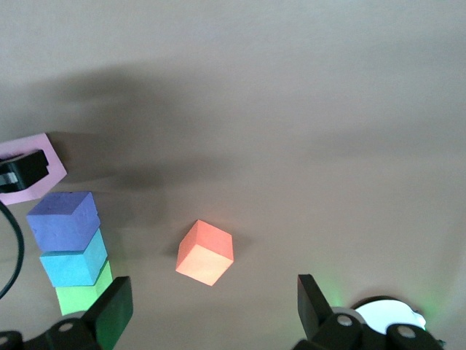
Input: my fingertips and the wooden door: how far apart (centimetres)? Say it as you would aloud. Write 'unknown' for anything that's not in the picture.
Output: unknown
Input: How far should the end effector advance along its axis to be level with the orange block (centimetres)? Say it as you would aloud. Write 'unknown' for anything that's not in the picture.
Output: Twenty-two centimetres
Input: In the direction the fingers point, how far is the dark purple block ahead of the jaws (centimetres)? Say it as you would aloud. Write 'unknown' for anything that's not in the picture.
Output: Nineteen centimetres
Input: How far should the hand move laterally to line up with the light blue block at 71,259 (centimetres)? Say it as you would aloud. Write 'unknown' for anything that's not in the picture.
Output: Left twenty-one centimetres
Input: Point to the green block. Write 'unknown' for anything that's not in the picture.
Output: 82,297
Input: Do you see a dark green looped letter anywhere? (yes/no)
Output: No
